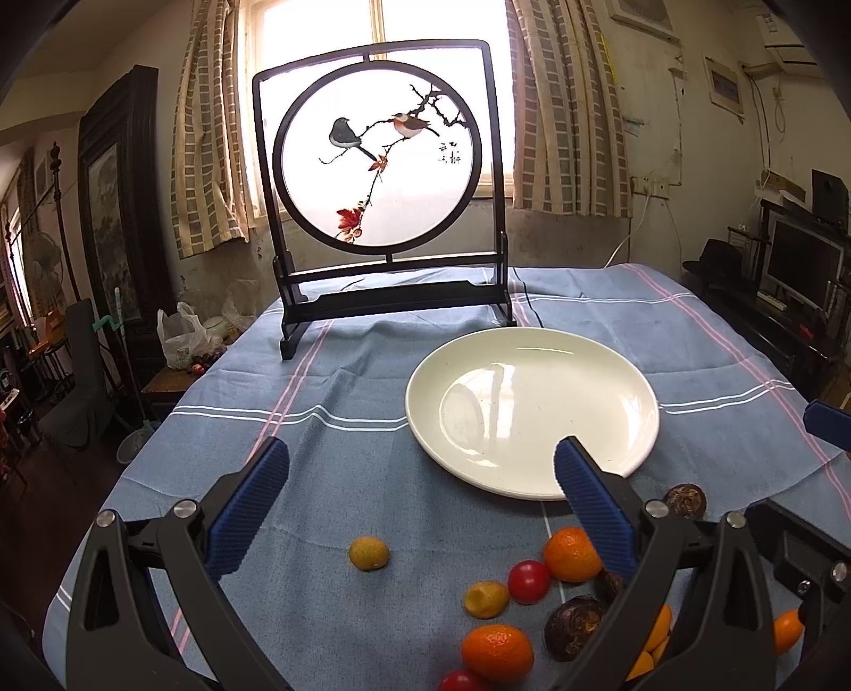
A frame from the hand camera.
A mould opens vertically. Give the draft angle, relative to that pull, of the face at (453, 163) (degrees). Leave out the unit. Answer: 2
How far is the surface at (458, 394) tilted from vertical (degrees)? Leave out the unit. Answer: 85
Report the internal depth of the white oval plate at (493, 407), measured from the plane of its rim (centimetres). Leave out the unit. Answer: 3
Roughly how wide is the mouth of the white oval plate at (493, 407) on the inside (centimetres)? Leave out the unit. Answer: 24
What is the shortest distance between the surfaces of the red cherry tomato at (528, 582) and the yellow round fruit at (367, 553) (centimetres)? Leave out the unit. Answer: 8
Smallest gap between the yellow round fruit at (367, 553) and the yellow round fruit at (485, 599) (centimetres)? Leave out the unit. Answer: 6
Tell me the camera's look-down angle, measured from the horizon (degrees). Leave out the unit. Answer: 30
